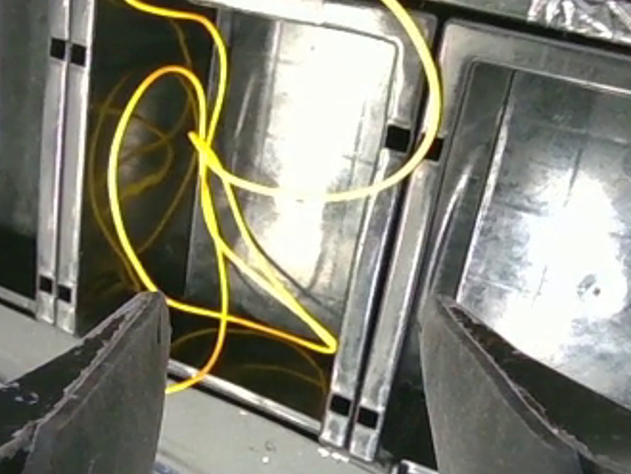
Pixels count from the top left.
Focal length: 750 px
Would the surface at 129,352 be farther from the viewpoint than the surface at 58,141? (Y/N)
N.
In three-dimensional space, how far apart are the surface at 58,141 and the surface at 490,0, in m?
Around 0.152 metres.
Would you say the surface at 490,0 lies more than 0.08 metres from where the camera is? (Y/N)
Y.
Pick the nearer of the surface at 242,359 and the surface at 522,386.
The surface at 522,386 is nearer.
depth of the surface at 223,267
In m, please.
Somewhere near 0.334 metres.
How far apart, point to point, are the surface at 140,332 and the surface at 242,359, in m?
Best guess: 0.200 metres.
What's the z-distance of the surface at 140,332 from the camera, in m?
0.121 metres or so.
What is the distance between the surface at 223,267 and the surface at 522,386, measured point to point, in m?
My estimate is 0.248 metres.
